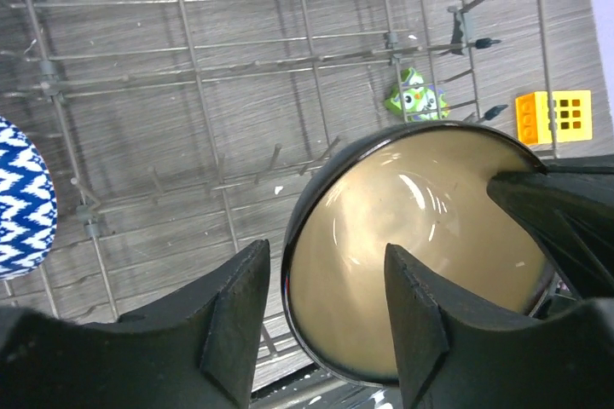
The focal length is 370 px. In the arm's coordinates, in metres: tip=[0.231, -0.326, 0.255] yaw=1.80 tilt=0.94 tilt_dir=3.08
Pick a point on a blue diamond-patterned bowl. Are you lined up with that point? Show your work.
Blue diamond-patterned bowl: at (14, 208)
Going straight down, the gripper lands at: (319, 248)
Error right in the image ≈ -0.148 m
Error up in the image ≈ 0.017 m
Image right, in the arm's axes = (cos(yaw), sin(yaw)) = (cos(1.80), sin(1.80)) = (-0.227, 0.974)
Image up, in the arm's axes = (-sin(yaw), cos(yaw)) = (-0.974, -0.227)
Move = error right × image right + error up × image up = -0.148 × (-0.227, 0.974) + 0.017 × (-0.974, -0.227) = (0.017, -0.148) m
Goal = tip + move = (0.231, -0.326) + (0.017, -0.148) = (0.248, -0.474) m
Distance to move = √(0.017² + (-0.148)²) = 0.149 m
Lined up (within 0.02 m)? 0.149 ≥ 0.02, so no
